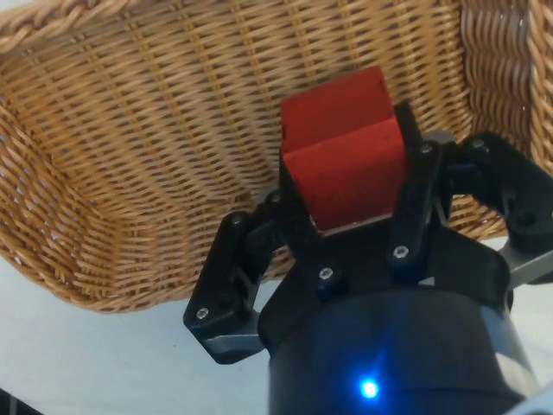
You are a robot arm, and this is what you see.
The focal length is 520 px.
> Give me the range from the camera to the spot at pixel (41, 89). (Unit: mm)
Looks like 280 mm.
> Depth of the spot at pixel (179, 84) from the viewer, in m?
Estimated at 0.278 m.
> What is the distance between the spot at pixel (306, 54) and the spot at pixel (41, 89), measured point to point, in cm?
About 14.0 cm apart.
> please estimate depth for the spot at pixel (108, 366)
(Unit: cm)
That's 50.2 cm.
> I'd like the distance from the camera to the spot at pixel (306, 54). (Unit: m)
0.268 m, roughly.
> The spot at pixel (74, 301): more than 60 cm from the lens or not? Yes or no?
No.
